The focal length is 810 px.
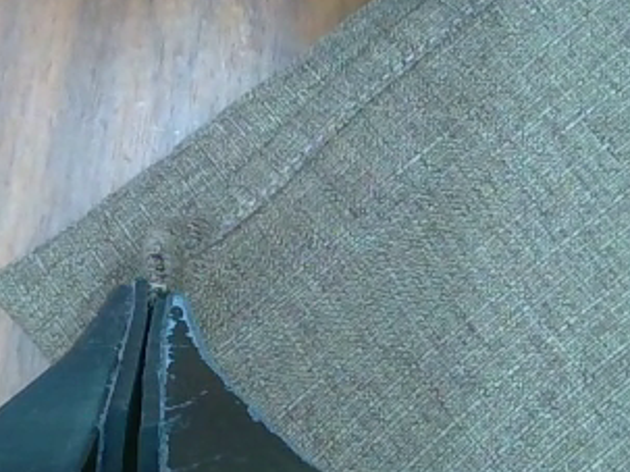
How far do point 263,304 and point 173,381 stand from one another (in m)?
0.081

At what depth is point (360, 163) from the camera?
0.607 ft

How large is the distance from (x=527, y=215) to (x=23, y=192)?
0.116 meters

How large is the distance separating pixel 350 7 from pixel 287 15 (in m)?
0.016

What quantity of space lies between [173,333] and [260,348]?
2.44 inches

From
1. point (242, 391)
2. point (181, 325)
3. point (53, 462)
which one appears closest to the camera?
point (53, 462)

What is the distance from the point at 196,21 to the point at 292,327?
0.259 ft

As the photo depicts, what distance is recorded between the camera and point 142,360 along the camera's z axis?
10.7 centimetres

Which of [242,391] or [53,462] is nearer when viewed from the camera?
[53,462]

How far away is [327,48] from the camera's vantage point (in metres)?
0.193

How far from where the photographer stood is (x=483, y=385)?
0.182 metres

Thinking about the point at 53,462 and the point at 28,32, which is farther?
the point at 28,32

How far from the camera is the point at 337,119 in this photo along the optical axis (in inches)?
7.37

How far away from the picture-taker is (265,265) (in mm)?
180

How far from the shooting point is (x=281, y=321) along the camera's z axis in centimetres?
17.9

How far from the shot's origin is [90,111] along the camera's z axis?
19.1cm

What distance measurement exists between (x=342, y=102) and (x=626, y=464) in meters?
0.098

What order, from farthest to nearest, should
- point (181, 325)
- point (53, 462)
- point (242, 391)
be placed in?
1. point (242, 391)
2. point (181, 325)
3. point (53, 462)

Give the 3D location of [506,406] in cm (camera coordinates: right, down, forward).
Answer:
(4.0, 3.6, 18.3)

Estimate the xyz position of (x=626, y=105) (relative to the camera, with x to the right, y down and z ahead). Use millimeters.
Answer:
(70, -30, 192)

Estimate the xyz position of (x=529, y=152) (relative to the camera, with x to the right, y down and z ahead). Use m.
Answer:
(0.047, -0.019, 0.188)

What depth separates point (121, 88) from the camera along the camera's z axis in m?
0.193
